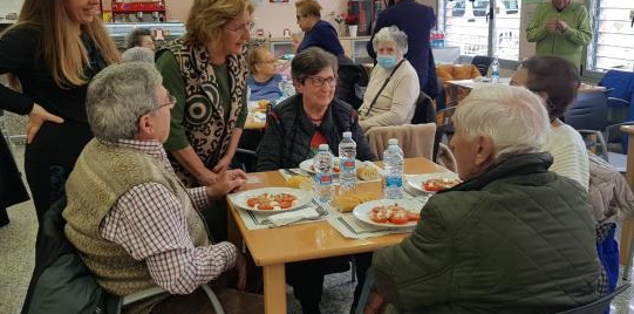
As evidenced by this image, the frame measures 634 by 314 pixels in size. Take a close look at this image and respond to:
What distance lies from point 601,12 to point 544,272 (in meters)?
4.96

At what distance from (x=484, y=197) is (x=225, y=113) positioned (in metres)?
1.46

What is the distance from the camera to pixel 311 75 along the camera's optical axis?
266 centimetres

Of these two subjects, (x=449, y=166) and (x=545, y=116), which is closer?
(x=545, y=116)

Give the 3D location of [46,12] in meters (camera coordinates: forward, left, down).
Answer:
(2.19, 0.93, -0.50)

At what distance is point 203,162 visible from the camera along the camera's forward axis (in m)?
2.54

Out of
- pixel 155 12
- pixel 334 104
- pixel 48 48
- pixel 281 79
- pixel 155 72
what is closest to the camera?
pixel 155 72

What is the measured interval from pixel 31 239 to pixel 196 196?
7.03ft

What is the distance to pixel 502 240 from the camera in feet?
4.15

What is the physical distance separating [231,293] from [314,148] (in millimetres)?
927

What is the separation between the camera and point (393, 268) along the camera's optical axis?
1410 millimetres

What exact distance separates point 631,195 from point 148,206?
156 centimetres

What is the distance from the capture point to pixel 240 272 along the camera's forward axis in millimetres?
2027

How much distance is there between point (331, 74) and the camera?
2.70 meters

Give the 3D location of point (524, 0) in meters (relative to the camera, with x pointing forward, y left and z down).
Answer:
(6.42, -2.16, -1.63)

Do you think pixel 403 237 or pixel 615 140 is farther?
pixel 615 140

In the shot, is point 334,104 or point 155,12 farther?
point 155,12

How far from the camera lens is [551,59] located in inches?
86.0

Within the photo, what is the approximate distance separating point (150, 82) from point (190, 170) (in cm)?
74

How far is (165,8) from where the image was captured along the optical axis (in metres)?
8.03

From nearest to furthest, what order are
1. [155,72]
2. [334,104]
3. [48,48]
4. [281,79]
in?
[155,72] → [48,48] → [334,104] → [281,79]

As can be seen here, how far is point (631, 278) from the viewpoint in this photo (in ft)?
10.2

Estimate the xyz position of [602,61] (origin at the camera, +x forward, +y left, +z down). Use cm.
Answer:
(559, -260, -87)
